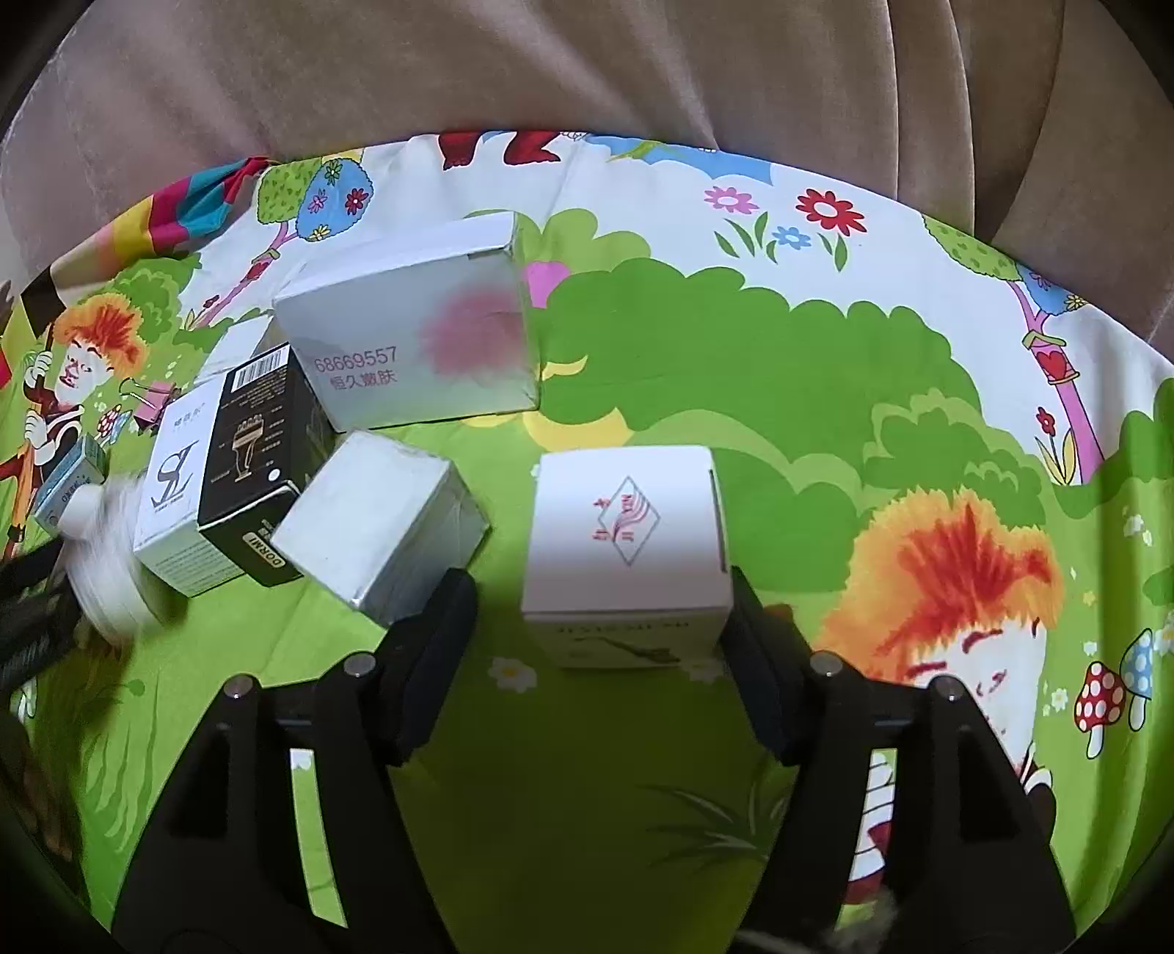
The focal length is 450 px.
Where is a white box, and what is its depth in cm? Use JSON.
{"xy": [625, 568], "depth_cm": 8.9}
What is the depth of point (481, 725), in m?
0.099
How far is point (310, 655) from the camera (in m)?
0.107
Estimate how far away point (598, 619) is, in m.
0.085
